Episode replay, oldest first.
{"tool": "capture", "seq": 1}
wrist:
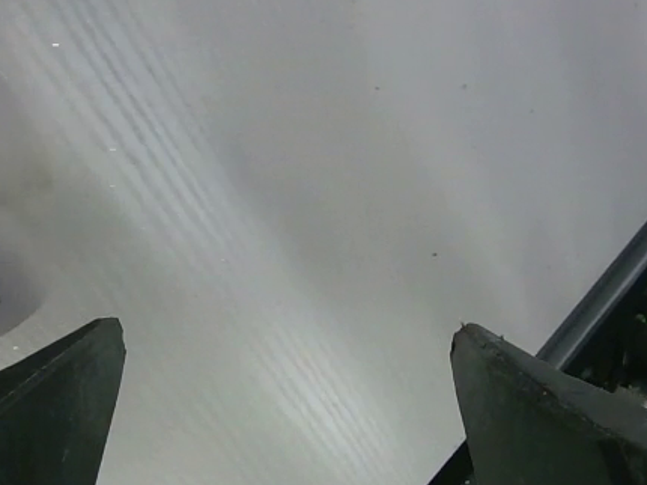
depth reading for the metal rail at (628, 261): 0.435 m
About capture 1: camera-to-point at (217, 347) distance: 0.224 m
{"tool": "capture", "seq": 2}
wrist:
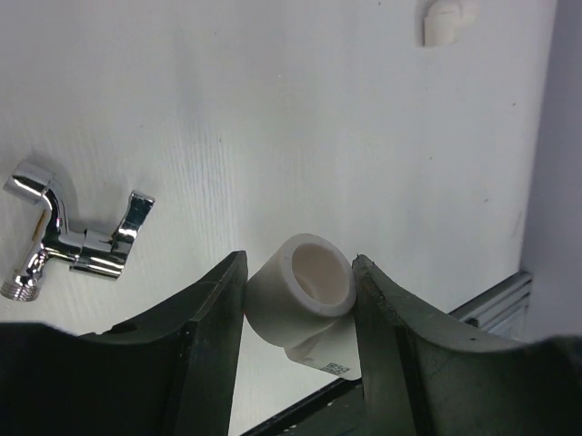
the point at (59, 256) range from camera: 0.220 m
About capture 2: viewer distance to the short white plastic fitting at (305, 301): 0.116 m
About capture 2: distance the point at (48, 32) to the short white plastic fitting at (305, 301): 0.225 m
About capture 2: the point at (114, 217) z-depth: 0.253 m
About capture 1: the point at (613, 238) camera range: 0.414 m
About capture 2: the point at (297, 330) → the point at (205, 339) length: 0.047 m
